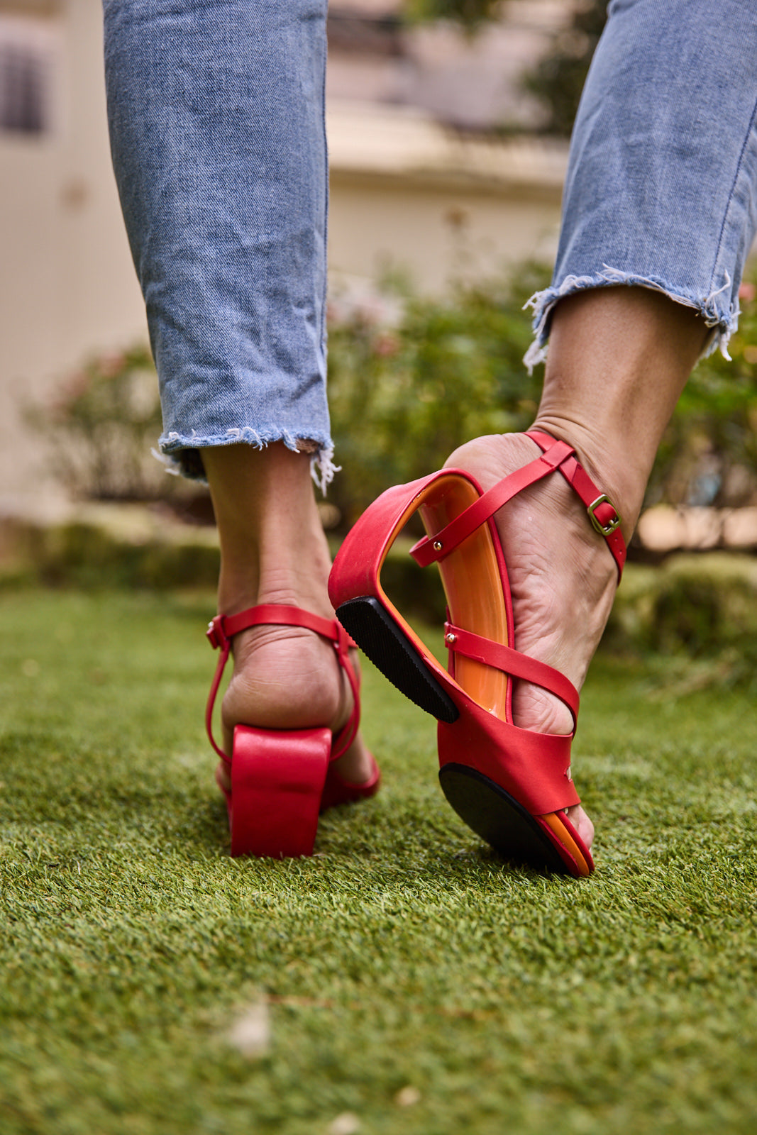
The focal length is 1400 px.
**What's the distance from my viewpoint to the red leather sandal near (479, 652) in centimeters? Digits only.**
66.3

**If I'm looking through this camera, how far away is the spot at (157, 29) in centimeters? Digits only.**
67.5

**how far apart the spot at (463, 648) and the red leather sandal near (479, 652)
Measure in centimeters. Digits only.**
0.9

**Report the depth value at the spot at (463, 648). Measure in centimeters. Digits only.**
66.8

